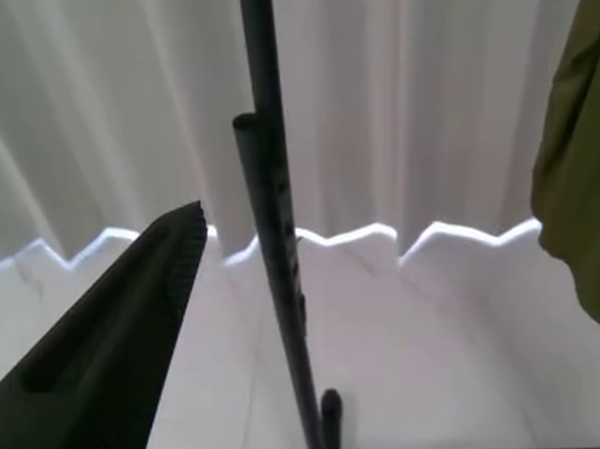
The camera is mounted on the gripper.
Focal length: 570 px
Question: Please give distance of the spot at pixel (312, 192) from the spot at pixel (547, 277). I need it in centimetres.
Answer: about 58 cm

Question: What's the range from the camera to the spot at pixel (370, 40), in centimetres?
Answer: about 105 cm

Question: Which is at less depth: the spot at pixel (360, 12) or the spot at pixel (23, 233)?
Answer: the spot at pixel (360, 12)

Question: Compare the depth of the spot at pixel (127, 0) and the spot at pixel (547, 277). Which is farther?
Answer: the spot at pixel (547, 277)

